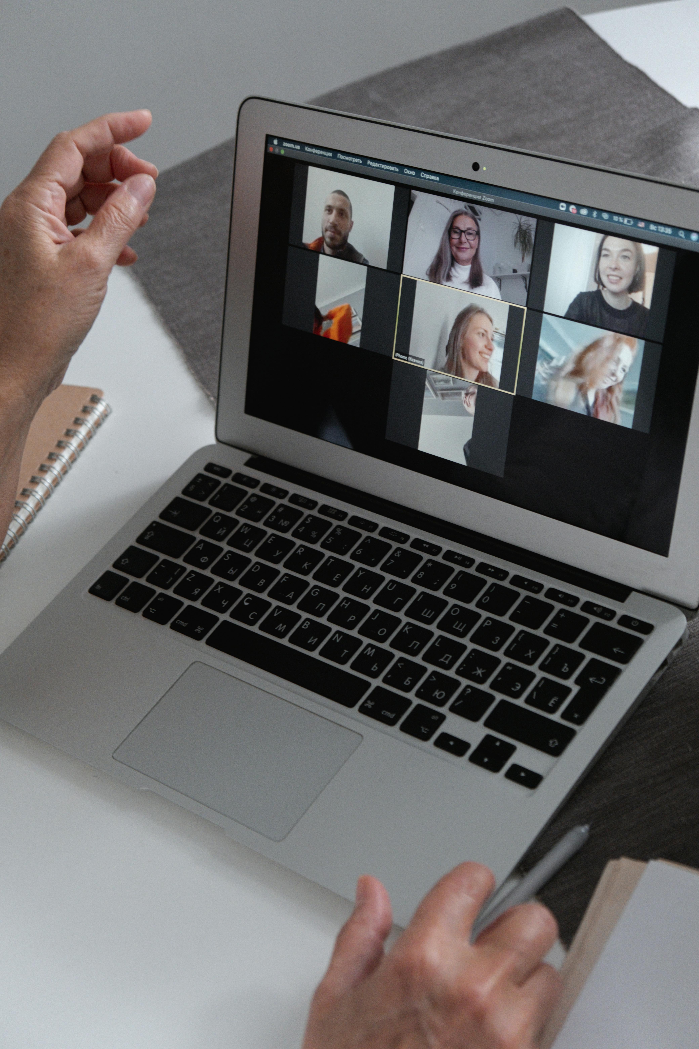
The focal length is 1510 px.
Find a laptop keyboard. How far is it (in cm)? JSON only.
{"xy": [378, 622], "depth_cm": 81.5}
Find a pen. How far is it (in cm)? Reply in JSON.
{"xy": [536, 877], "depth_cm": 72.2}
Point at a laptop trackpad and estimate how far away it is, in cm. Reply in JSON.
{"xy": [237, 749], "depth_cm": 77.7}
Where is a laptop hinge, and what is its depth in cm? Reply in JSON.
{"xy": [443, 528], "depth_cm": 86.4}
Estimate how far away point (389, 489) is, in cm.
88.2
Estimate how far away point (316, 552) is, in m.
0.857
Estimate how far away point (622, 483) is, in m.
0.801
